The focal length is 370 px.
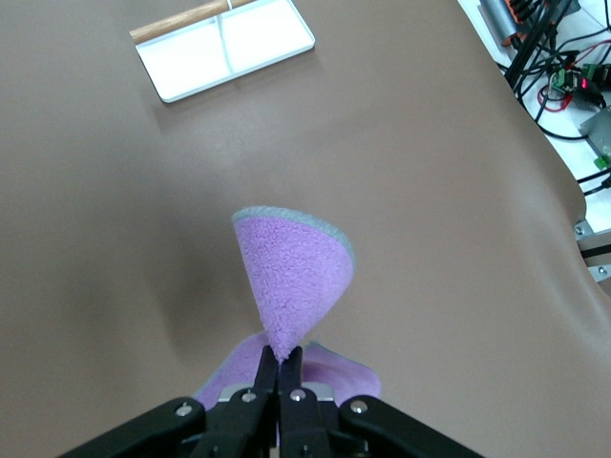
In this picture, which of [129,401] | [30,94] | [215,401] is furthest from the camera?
[30,94]

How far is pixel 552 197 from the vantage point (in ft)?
1.683

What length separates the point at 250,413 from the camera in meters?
0.108

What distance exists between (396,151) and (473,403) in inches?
13.09

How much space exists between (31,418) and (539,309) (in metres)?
0.603

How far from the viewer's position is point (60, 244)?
441 mm

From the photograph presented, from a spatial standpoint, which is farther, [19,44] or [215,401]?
[19,44]

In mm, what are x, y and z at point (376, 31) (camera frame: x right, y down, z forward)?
(106, -310, 569)

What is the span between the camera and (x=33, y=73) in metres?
0.501

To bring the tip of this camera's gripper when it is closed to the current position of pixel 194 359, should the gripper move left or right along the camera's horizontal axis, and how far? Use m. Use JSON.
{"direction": "left", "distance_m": 0.119}

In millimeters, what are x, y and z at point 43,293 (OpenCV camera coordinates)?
(-307, 73, 424)

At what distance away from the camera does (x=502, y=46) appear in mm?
594

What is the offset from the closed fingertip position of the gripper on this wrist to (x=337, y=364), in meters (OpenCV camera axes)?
(0.024, 0.001, 0.004)

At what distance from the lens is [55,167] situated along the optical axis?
468mm

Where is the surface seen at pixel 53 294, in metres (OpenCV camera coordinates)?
(-0.295, 0.074, 0.425)

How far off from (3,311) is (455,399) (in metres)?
0.531

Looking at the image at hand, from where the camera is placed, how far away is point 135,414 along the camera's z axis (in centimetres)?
39.8

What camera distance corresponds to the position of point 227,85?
1.709 feet

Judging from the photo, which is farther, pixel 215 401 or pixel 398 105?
pixel 398 105

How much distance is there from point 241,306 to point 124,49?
40.4 cm

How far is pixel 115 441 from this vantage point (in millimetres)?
96

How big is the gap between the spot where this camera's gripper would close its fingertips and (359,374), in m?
0.036

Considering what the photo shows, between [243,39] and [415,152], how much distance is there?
0.982ft

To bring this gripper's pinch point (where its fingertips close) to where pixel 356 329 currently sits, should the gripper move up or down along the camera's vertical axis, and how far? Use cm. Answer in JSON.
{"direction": "down", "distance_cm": 5.9}

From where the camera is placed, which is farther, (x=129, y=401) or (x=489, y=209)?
(x=489, y=209)

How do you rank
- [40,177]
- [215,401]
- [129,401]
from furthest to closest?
[40,177] > [129,401] > [215,401]

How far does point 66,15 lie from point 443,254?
63.0cm
